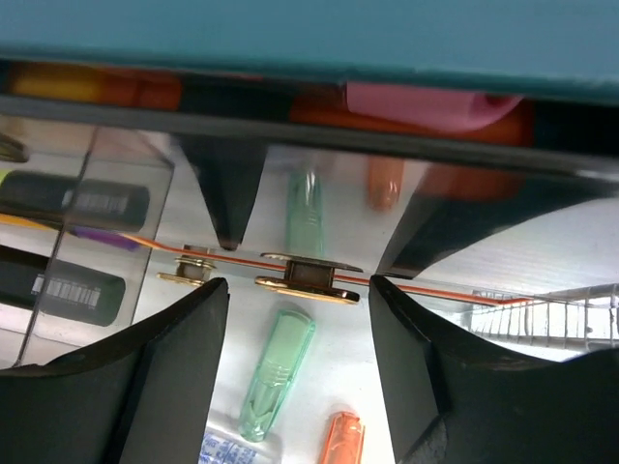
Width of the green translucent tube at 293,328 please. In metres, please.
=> 0.024 metres
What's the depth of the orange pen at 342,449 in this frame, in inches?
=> 8.9 inches
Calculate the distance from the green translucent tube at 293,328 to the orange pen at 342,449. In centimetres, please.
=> 7.7 centimetres
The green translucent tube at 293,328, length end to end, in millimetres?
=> 85 millimetres
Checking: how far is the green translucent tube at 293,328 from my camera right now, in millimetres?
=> 245 millimetres
